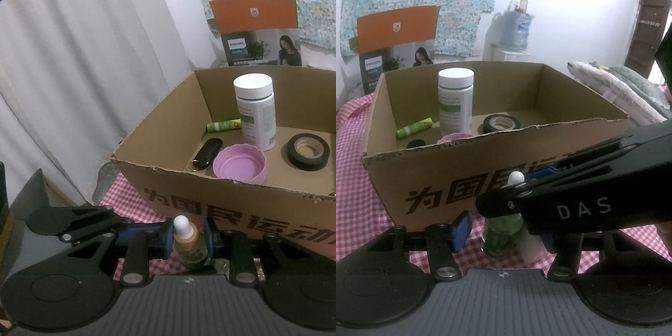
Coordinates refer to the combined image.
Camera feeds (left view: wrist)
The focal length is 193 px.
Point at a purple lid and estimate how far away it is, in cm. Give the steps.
Position in the image: (239, 166)
Opposite edges: (215, 157), (266, 166)
Size in pixels = sqrt((266 - 215)^2 + (166 - 157)^2) = 52 px
Physical size: about 7.0 cm
Depth = focal length * physical size / size in pixels = 193 * 7.0 / 52 = 26.0 cm
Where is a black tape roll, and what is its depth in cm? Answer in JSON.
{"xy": [309, 152], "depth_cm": 23.9}
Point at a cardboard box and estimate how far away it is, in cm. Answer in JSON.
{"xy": [269, 222], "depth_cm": 14.2}
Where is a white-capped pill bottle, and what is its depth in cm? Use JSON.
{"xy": [255, 111], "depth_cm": 22.2}
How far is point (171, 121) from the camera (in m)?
0.256
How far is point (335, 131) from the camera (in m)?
0.240
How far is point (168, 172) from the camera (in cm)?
14.7
